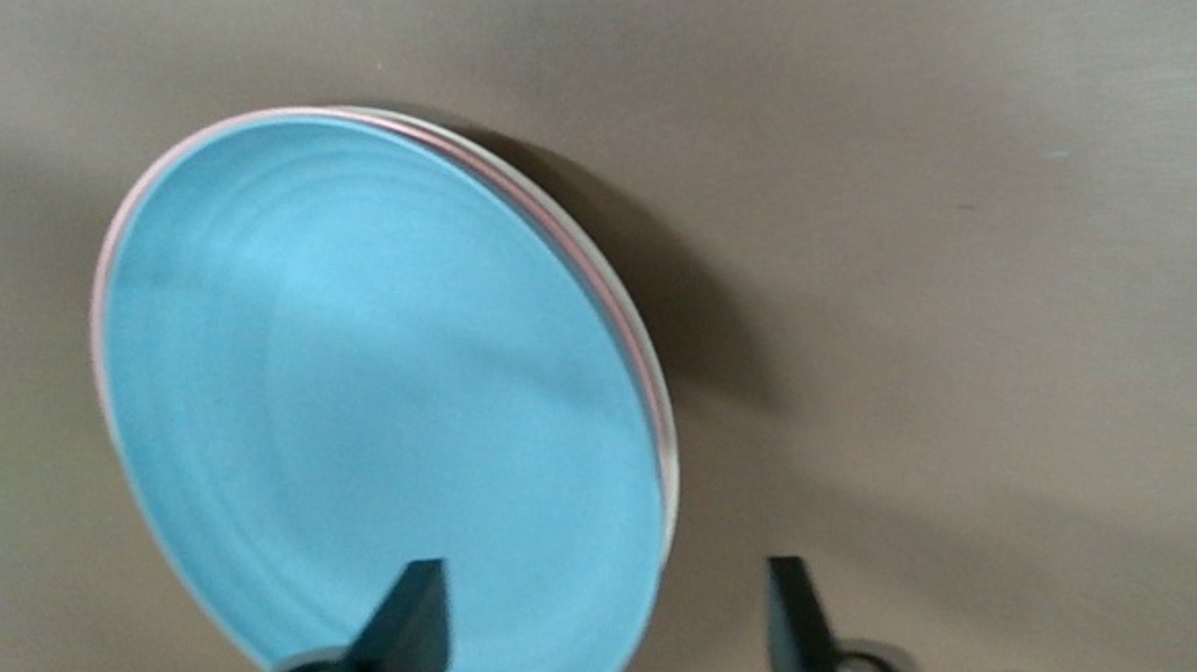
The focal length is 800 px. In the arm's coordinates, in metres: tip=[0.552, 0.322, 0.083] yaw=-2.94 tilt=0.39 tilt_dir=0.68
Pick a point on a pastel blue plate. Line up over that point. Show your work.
Pastel blue plate: at (373, 363)
Spot straight below the gripper: (682, 472)
Error right in the image ≈ -0.112 m
Error up in the image ≈ 0.009 m
Image right, in the arm's axes = (cos(yaw), sin(yaw)) = (cos(-2.94), sin(-2.94)) = (-0.980, -0.200)
Image up, in the arm's axes = (-sin(yaw), cos(yaw)) = (0.200, -0.980)
Move = error right × image right + error up × image up = -0.112 × (-0.980, -0.200) + 0.009 × (0.200, -0.980) = (0.112, 0.014) m
New position = tip + move = (0.552, 0.322) + (0.112, 0.014) = (0.664, 0.336) m
Length of the move = √(0.112² + 0.014²) = 0.113 m
Already lined up (within 0.02 m)? 0.113 ≥ 0.02, so no
